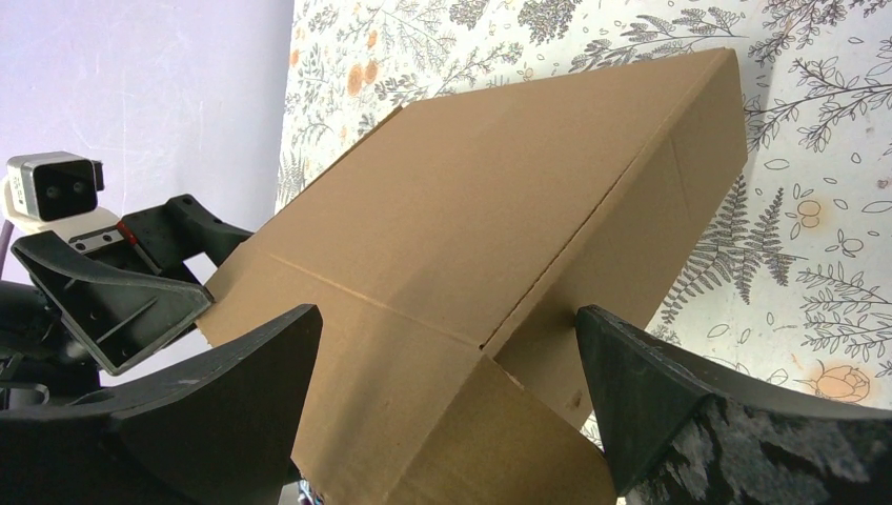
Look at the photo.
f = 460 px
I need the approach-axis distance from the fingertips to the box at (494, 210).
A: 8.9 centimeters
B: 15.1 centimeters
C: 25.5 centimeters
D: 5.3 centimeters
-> D
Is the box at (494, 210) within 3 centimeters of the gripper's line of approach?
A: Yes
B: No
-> A
